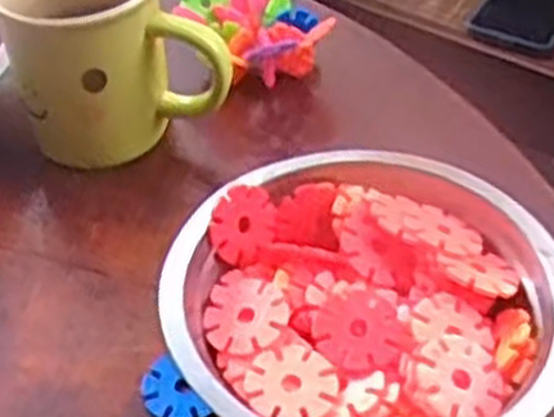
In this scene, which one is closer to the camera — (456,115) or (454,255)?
(454,255)

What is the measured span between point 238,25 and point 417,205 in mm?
163

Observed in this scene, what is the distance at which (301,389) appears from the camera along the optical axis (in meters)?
0.347

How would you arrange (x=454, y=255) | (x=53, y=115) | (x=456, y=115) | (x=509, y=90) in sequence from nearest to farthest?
(x=454, y=255) → (x=53, y=115) → (x=456, y=115) → (x=509, y=90)

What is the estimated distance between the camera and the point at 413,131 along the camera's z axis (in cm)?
49.8

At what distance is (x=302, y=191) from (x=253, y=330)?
0.219ft

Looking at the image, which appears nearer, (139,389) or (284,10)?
(139,389)

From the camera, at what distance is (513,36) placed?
849 mm

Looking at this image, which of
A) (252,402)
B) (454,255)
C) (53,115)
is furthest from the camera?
(53,115)

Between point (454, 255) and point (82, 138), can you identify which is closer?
point (454, 255)

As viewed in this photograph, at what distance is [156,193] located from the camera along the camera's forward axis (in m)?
0.458

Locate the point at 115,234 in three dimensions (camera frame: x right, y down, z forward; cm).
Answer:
(-7.3, 1.2, 43.9)

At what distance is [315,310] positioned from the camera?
37.0 centimetres

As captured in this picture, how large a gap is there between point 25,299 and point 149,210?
7.0 cm

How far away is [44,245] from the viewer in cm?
43.5

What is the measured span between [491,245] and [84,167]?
19.5cm

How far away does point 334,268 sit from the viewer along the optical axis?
382 mm

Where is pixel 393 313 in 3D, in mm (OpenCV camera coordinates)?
(43, 38, 368)

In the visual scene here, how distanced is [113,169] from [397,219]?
0.153 metres

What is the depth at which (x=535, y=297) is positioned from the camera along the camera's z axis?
37.3cm

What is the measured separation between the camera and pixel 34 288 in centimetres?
41.9

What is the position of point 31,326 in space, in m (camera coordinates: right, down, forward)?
(-0.102, 0.049, 0.406)

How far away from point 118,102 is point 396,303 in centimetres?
16.0
